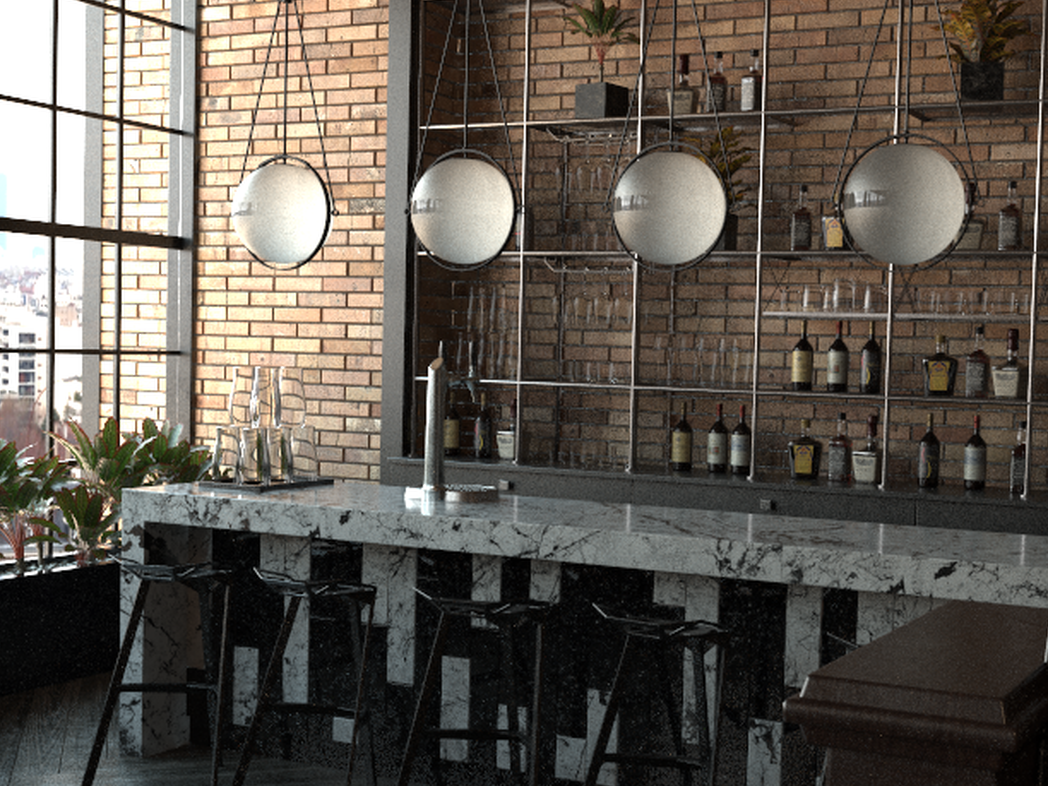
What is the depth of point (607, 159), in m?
6.540
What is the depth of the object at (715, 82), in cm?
645.4
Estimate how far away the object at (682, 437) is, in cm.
657.8
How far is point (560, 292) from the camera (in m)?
6.654
